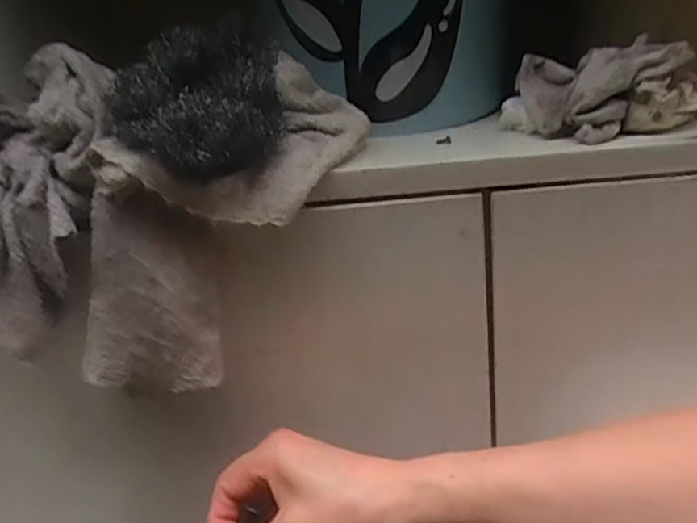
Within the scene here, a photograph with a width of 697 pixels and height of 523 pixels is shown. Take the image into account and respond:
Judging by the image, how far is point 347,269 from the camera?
0.428 metres

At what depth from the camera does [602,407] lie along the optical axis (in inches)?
19.36

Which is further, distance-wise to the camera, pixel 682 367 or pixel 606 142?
pixel 682 367

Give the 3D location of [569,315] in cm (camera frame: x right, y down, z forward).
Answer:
(15.7, 3.8, 45.9)

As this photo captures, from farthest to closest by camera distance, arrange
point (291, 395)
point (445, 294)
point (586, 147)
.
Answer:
point (291, 395)
point (445, 294)
point (586, 147)

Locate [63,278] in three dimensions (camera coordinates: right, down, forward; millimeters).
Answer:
(-183, 11, 414)

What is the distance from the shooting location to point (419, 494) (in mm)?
347

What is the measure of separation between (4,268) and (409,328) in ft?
0.867

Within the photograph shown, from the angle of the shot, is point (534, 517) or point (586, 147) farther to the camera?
point (586, 147)

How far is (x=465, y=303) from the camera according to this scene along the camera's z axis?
426 mm

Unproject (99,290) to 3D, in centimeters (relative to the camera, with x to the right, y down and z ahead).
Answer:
(-15.6, 1.8, 40.6)

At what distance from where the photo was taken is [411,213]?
40.2 centimetres

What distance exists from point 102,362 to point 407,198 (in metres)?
0.225

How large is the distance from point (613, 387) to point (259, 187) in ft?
0.995

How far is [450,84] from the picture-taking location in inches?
19.96

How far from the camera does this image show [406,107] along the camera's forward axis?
0.454 m

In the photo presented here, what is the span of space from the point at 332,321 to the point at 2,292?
21.3cm

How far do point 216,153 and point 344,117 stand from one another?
4.05 inches

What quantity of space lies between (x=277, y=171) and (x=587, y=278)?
22.2cm

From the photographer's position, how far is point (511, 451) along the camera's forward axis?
14.00 inches

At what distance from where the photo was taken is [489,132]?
1.462 ft

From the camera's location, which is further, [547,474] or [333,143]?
[333,143]

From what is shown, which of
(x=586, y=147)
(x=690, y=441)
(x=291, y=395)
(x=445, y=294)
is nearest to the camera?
(x=690, y=441)
